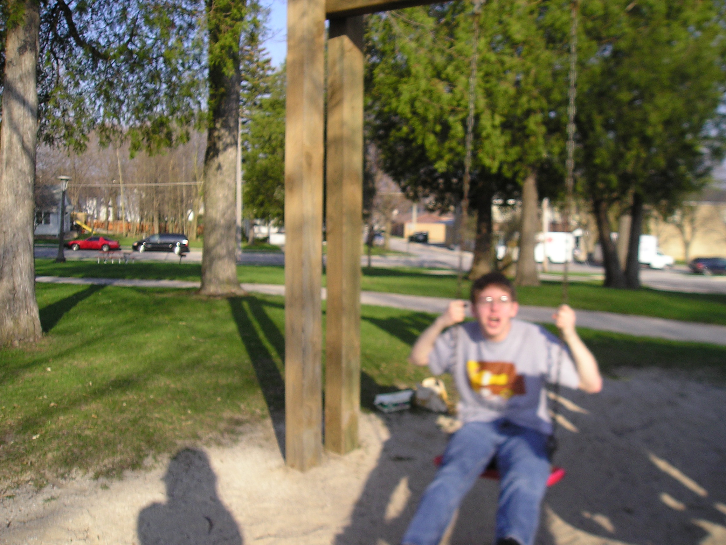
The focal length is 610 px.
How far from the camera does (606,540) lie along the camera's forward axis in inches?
137

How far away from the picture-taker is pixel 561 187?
23.0 meters

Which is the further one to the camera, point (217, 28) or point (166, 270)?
point (166, 270)

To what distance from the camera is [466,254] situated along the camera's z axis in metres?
60.3

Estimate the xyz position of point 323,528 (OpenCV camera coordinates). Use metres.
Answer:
(-0.23, 1.46, 3.51)

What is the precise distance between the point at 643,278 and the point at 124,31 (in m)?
34.5

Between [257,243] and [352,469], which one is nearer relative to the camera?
[352,469]

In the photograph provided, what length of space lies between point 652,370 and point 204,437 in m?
6.16

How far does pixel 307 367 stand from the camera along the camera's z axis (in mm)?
4230

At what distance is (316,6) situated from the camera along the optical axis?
412 cm

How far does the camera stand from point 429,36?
11.7m

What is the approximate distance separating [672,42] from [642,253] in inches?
1478

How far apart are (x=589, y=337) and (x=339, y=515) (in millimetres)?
8189

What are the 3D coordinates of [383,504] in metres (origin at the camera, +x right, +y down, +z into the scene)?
(0.13, 1.46, 3.88)

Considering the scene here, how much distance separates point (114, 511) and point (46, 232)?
105 feet

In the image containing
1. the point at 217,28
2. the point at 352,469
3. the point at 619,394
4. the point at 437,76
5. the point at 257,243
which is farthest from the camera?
the point at 257,243

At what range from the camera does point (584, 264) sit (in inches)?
2206

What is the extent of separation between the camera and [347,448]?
4644mm

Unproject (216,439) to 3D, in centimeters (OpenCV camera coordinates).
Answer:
(-115, 131, 483)

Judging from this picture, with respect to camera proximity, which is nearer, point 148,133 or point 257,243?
point 148,133

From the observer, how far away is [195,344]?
7.84 m

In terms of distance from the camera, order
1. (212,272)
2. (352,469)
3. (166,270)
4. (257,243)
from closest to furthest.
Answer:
(352,469) < (212,272) < (166,270) < (257,243)

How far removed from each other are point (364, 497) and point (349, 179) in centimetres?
216
